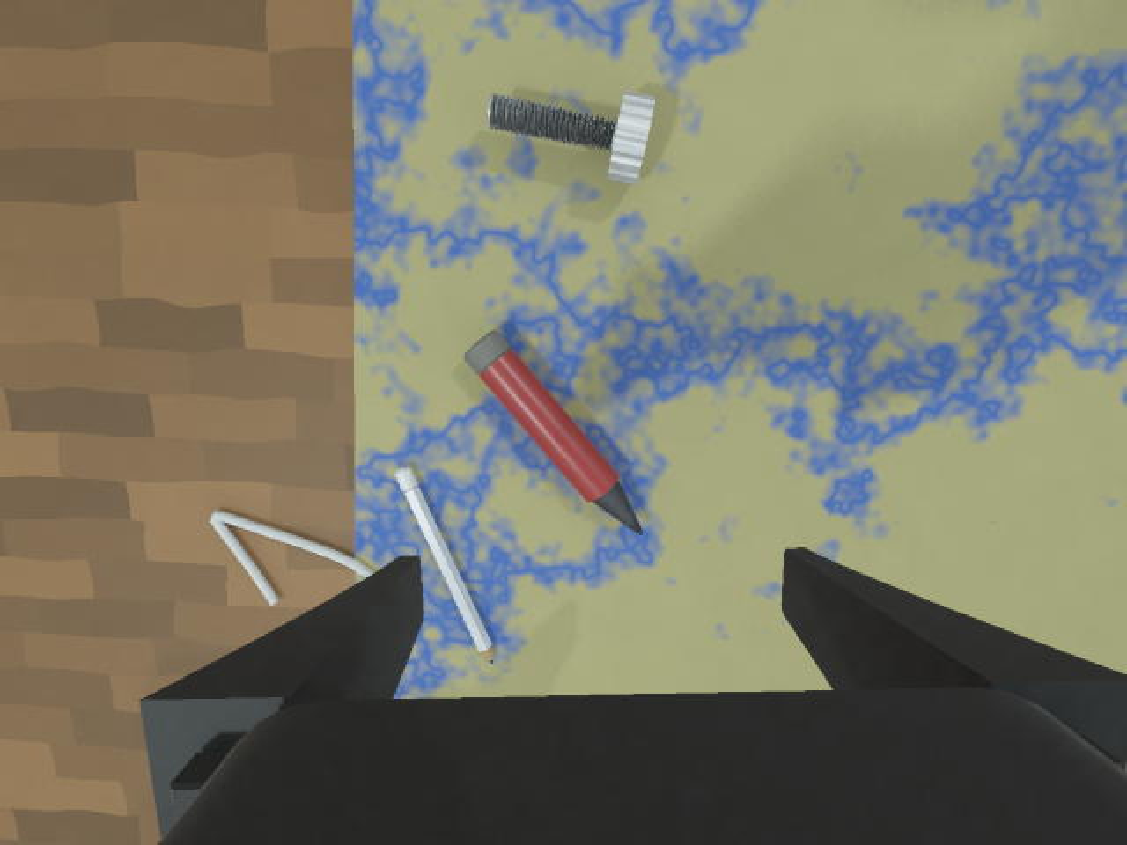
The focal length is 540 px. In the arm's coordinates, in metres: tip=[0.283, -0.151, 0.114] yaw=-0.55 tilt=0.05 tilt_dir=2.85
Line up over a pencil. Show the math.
Pencil: pixel (444, 560)
Where the gripper would land: (596, 491)
Offset right in the image ≈ -0.065 m
Offset up in the image ≈ -0.034 m
Image right, in the arm's axes = (cos(yaw), sin(yaw)) = (cos(-0.55), sin(-0.55)) = (0.853, -0.523)
Image up, in the arm's axes = (-sin(yaw), cos(yaw)) = (0.523, 0.853)
Move = offset right * image right + offset up * image up = -0.065 * (0.853, -0.523) + (-0.034) * (0.523, 0.853) = (-0.073, 0.005) m
Goal = tip + move = (0.283, -0.151) + (-0.073, 0.005) = (0.210, -0.146) m
Distance to move = sqrt((-0.073)^2 + 0.005^2) = 0.073 m
Lined up to begin with (within 0.02 m)? 0.073 >= 0.02, so no
